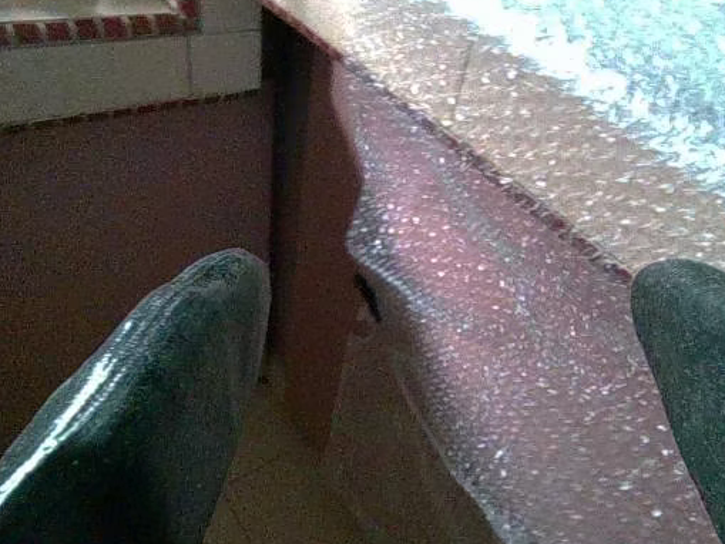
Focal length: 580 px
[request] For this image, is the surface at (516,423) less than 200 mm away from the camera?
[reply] no
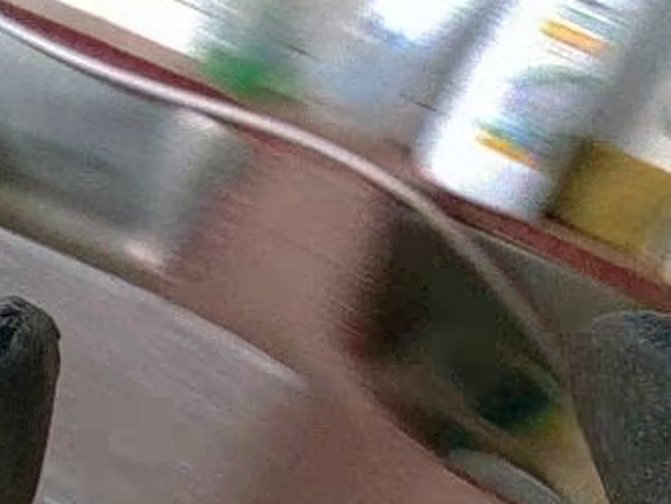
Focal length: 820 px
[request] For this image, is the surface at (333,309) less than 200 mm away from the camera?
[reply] no
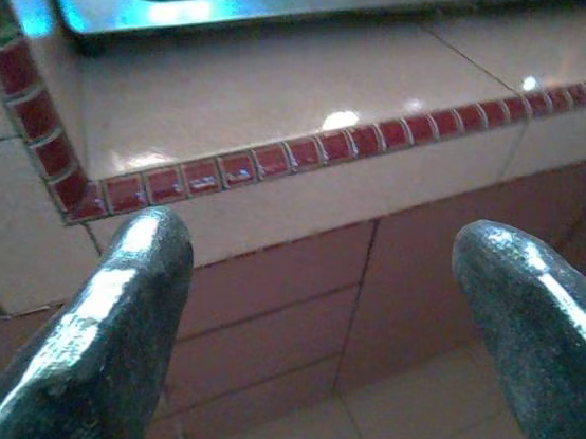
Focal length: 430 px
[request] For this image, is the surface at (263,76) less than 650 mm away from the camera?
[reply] yes
